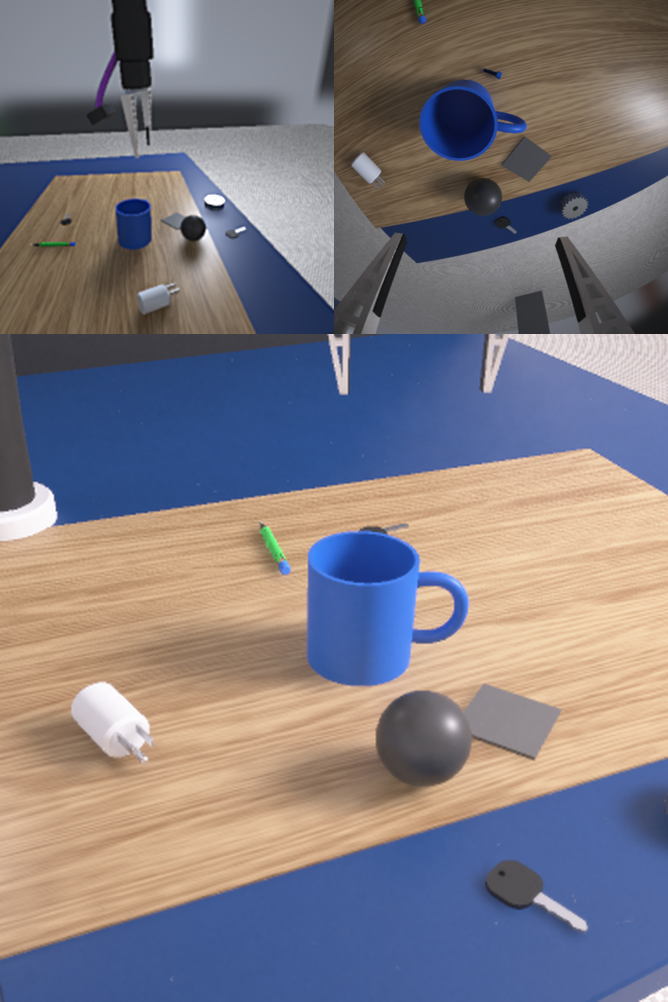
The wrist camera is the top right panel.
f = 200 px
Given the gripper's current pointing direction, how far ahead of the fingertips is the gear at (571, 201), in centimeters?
~19.0 centimeters
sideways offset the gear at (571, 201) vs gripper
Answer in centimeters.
Right 15.4 centimeters
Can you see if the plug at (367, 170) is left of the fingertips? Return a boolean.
True
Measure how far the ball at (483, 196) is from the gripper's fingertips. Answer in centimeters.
~17.2 centimeters
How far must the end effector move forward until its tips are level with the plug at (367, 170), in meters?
~0.172 meters
